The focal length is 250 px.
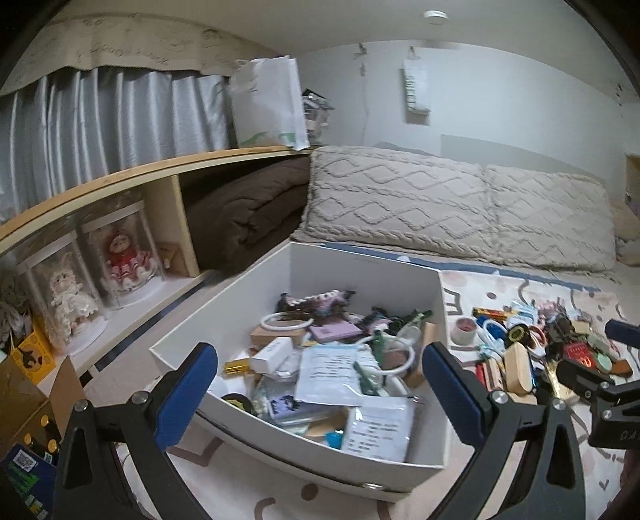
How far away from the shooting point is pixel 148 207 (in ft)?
1.585

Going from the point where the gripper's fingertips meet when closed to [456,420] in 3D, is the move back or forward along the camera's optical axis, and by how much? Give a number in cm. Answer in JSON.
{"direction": "back", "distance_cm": 6.3}

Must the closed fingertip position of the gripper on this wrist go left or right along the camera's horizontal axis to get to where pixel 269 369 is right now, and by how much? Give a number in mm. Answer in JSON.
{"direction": "left", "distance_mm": 51}

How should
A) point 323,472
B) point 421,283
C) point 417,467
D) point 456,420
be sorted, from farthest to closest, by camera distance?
1. point 421,283
2. point 323,472
3. point 417,467
4. point 456,420

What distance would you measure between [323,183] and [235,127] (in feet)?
1.504

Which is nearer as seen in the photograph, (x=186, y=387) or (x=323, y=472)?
(x=186, y=387)

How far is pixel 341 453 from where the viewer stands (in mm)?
125

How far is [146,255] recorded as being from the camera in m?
0.495

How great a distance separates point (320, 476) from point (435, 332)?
214mm

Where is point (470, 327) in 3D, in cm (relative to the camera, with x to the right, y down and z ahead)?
(26.0, 8.8, 35.5)

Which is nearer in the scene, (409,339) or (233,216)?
(409,339)

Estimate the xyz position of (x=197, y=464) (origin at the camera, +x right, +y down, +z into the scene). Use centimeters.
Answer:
(-12.9, 20.3, 18.2)

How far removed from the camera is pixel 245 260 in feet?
1.994

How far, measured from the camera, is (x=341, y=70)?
99.2 centimetres

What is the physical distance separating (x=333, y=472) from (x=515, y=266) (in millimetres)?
778

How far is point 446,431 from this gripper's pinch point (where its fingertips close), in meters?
0.125

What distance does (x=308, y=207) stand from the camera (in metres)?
0.819

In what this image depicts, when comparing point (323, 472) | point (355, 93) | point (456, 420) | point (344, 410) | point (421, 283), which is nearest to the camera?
point (456, 420)

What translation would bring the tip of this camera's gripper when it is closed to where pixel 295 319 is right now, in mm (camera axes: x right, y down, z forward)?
(-36, 37, 270)

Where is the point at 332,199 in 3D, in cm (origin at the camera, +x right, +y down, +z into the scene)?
(4.9, -24.8, 77.7)

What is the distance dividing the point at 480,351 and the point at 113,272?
75.6 centimetres

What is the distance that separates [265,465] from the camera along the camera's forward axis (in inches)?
7.77

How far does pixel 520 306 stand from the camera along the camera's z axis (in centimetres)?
37.3

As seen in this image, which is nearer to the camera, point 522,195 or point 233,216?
point 233,216

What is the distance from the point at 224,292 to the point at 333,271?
20.1 cm

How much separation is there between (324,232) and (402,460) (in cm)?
68.1

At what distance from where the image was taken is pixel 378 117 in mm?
1070
